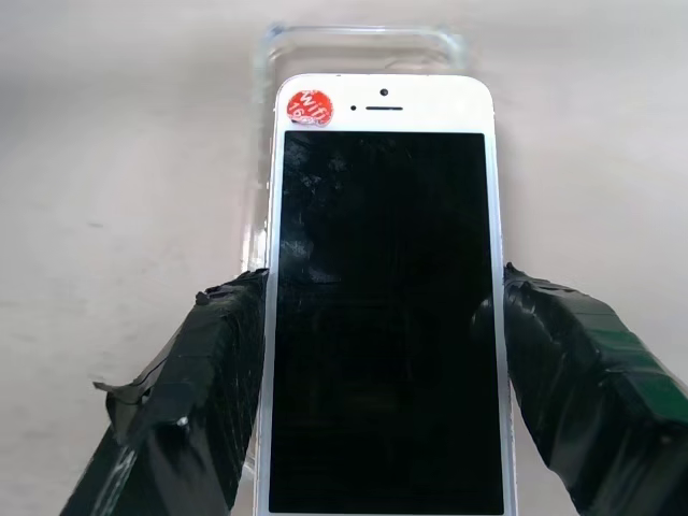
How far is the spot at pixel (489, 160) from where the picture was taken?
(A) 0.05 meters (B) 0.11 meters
B

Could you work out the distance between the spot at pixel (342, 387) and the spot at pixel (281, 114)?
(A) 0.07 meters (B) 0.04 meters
A

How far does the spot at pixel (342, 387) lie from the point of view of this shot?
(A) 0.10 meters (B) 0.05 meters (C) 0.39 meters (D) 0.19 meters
A

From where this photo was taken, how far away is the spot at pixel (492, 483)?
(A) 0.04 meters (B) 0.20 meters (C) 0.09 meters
C

